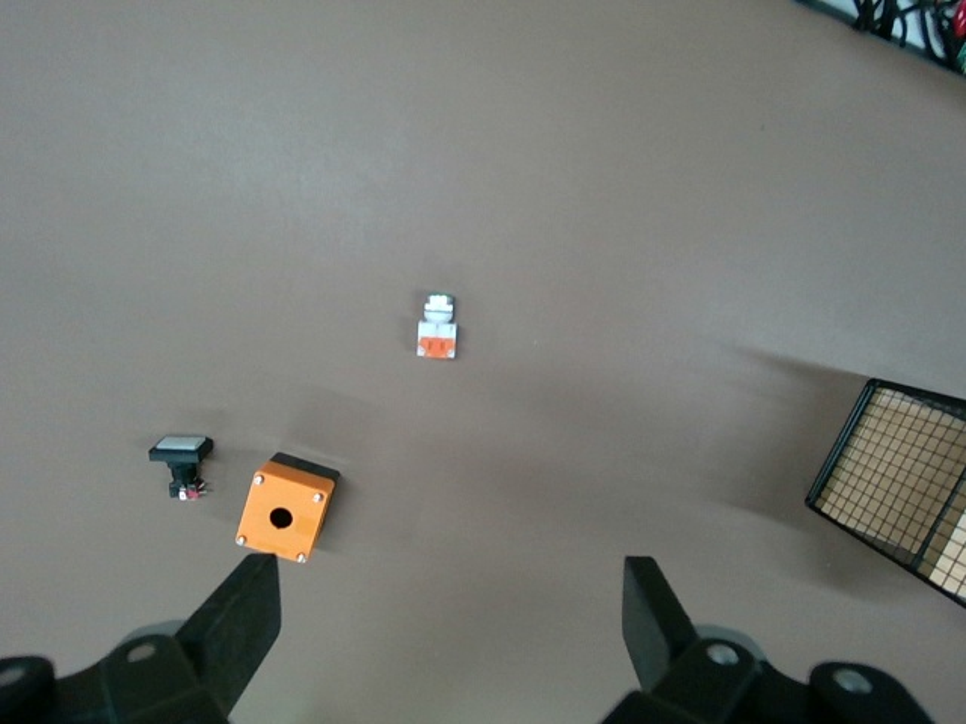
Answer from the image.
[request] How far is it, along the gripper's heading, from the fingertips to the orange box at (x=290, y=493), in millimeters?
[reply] Approx. 384 millimeters.
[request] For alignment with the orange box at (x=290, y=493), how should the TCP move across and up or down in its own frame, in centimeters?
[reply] Move 17.8 centimeters to the left and 9.2 centimeters down.
